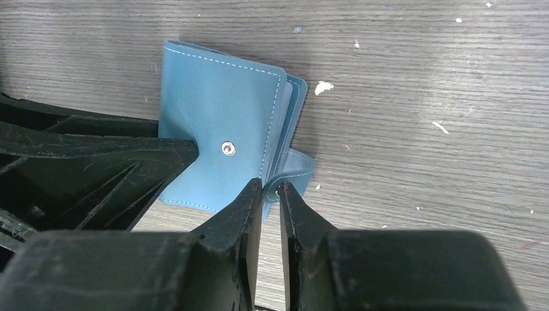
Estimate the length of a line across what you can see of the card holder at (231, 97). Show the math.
Actual span ≈ 8.0 cm
Edge pixels: (159, 124), (292, 135)
Span in the image = √((292 − 159)² + (135 − 124)²) = 133 px
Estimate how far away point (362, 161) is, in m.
0.17
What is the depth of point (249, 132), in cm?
15.6
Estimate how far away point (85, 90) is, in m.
0.20
